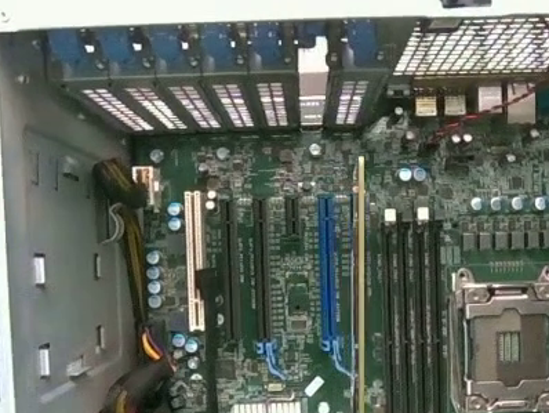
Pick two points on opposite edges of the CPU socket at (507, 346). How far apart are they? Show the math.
Real span ≈ 8.3 cm
Endpoints: (506, 283), (510, 412)
Apparent span = √((510 − 506)² + (412 − 283)²) = 129 px
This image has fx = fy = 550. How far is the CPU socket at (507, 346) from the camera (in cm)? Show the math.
Depth = focal length × real span ÷ apparent span = 550 × 8.3 ÷ 129 = 35.4 cm
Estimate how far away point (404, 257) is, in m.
0.347
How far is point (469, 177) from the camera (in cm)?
34.8
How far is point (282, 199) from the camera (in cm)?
34.6
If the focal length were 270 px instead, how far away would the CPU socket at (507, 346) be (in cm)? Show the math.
Depth = focal length × real span ÷ apparent span = 270 × 8.3 ÷ 129 = 17.4 cm
